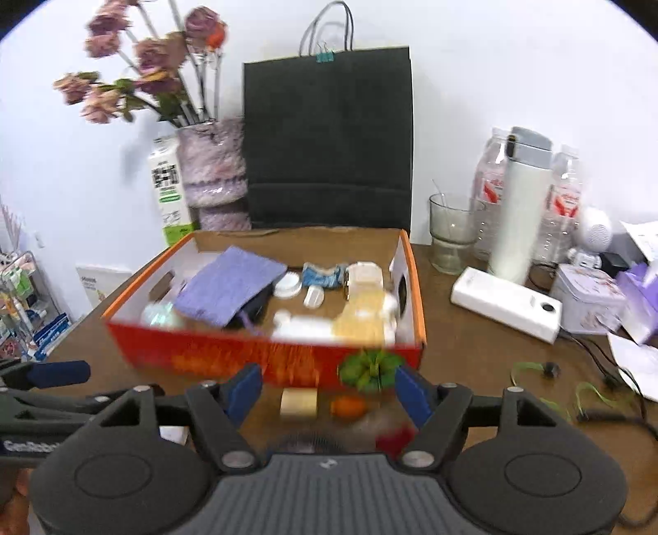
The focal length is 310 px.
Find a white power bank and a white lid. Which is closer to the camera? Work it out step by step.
White power bank: at (506, 305), depth ≈ 32.8 cm
White lid: at (288, 285), depth ≈ 39.7 cm
Compare the depths: 32.8 < 39.7
Answer: white power bank
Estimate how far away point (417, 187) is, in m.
0.486
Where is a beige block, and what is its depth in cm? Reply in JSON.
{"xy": [299, 402], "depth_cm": 25.4}
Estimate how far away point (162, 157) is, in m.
0.465
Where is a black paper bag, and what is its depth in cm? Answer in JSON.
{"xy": [329, 140], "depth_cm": 38.3}
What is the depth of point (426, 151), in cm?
44.8
